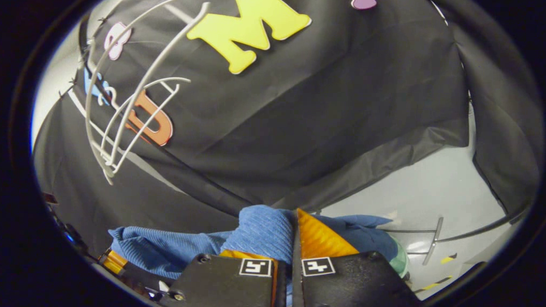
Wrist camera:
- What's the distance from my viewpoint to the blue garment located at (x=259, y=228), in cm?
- 10.7 cm
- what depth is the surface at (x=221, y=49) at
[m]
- 0.452 m
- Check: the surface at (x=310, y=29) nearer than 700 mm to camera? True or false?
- True
